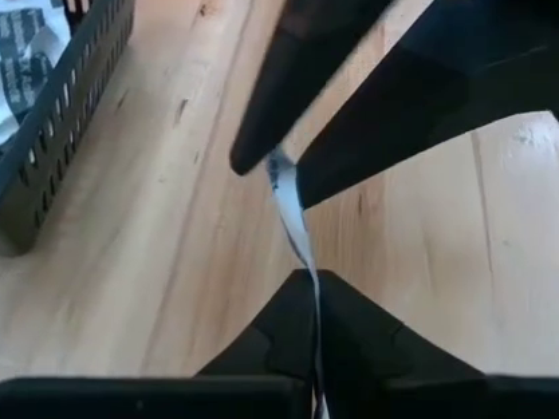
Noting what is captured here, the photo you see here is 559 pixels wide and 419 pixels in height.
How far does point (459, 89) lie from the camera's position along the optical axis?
0.096m

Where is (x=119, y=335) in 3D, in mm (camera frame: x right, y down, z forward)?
(-52, 41, 141)

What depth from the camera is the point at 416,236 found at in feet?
0.584

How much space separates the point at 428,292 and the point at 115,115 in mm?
151

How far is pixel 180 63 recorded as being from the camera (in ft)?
0.707

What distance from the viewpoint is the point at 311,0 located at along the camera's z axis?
0.088m

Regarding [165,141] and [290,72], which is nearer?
[290,72]

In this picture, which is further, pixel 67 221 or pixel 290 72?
pixel 67 221

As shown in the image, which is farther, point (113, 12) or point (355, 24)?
point (113, 12)

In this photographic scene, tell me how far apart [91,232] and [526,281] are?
0.170 m

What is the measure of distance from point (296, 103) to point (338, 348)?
54mm

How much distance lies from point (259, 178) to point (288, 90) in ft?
0.288

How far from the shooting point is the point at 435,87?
3.83 inches

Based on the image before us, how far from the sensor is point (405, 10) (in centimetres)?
26.9

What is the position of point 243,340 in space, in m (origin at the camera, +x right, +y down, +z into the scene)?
(-0.006, 0.021, 0.068)

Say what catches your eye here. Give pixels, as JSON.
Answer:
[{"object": "white packet", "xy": [294, 220]}]

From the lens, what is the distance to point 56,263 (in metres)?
0.151

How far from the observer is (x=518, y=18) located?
92 millimetres
